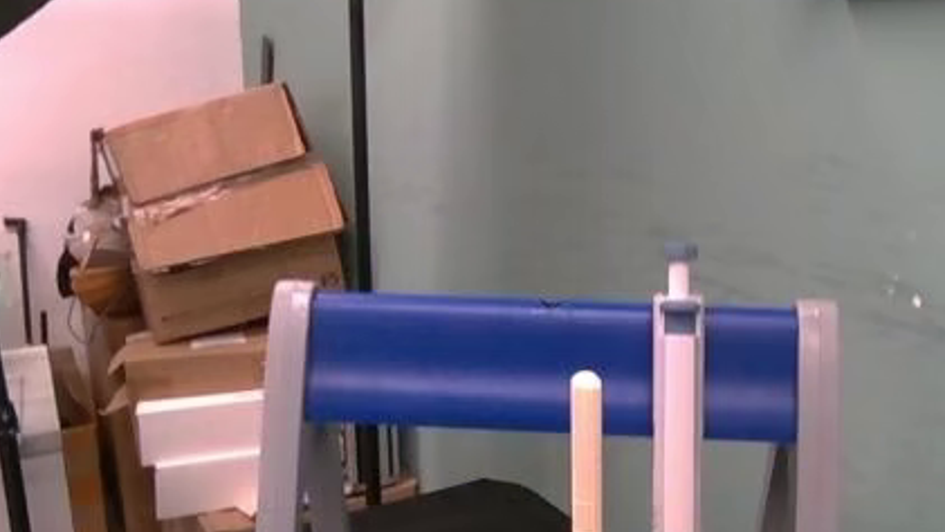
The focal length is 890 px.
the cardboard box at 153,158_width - 141 millimetres.
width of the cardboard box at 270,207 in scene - 144 millimetres.
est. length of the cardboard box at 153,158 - 355 millimetres.
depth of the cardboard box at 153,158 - 1669 millimetres.
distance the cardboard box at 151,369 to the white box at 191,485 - 232 millimetres.
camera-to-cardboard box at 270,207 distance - 1698 millimetres.
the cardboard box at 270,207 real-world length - 381 millimetres.
